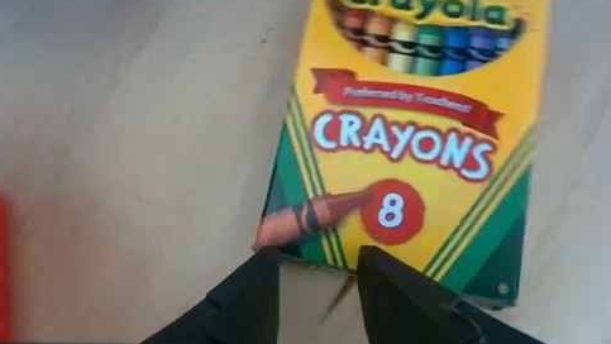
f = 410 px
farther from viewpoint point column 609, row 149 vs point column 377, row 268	Point column 609, row 149
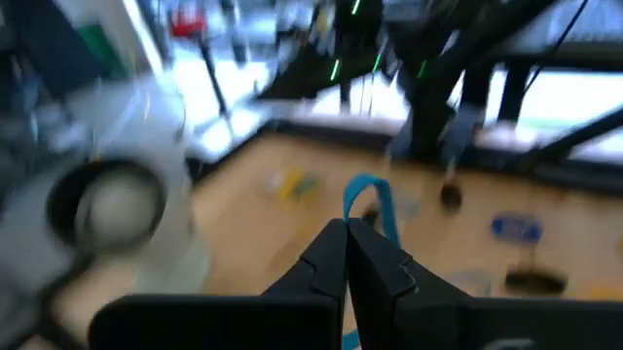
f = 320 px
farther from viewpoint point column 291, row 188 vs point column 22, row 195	Point column 22, row 195
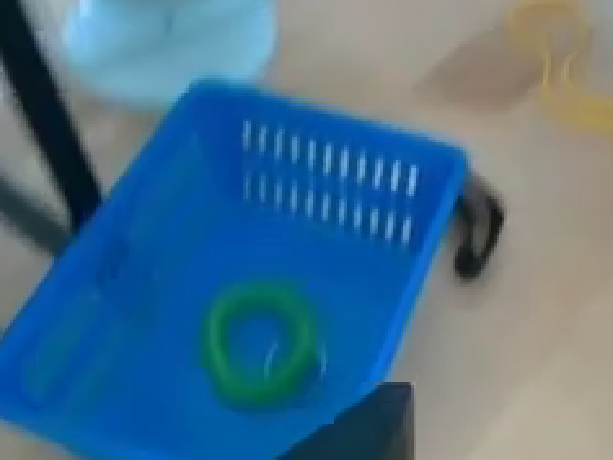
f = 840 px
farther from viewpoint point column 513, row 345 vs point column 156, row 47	Point column 156, row 47
